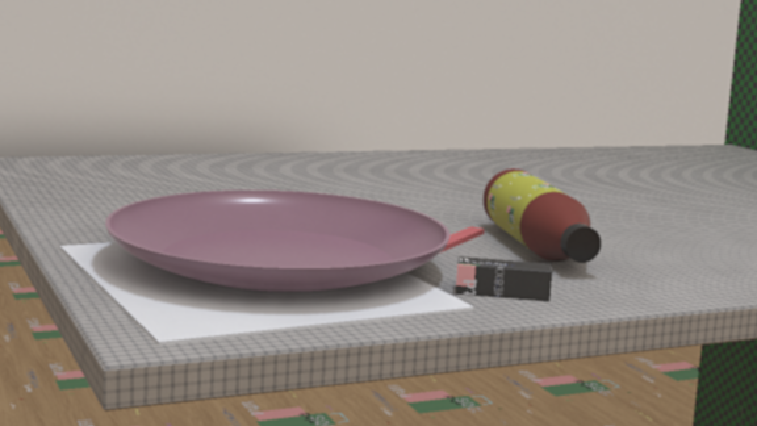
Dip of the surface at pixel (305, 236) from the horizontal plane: 2°
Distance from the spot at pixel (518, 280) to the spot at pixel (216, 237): 0.265 meters
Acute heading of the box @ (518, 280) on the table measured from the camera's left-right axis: 6°
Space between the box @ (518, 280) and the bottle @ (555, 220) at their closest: 0.048 meters
